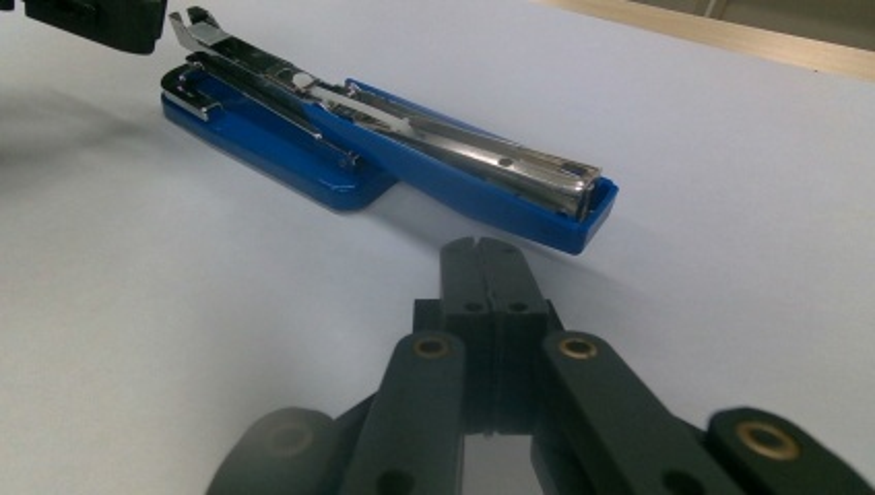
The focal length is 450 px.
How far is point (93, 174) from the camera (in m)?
0.191
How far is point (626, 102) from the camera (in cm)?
22.3
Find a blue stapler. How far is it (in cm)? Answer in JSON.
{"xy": [341, 139], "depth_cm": 16.6}
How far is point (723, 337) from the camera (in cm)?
13.6
